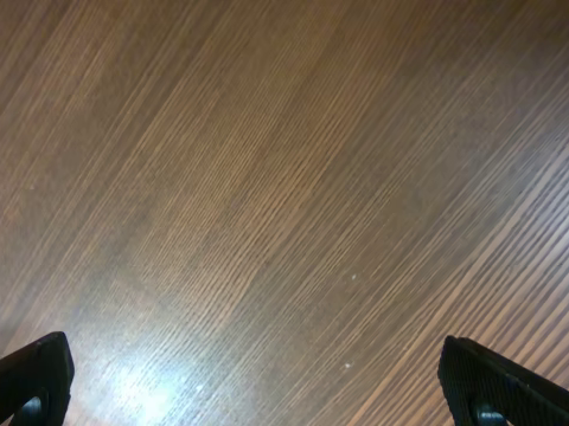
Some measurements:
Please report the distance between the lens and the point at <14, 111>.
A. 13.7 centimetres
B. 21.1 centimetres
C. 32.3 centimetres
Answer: C. 32.3 centimetres
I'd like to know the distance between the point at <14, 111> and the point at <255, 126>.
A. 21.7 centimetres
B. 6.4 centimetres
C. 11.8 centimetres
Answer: A. 21.7 centimetres
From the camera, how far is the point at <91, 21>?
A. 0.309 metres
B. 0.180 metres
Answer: A. 0.309 metres
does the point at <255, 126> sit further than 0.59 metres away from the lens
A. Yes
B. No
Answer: B. No
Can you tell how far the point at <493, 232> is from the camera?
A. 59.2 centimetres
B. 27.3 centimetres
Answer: B. 27.3 centimetres
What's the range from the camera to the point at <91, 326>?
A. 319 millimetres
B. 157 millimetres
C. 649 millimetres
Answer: A. 319 millimetres
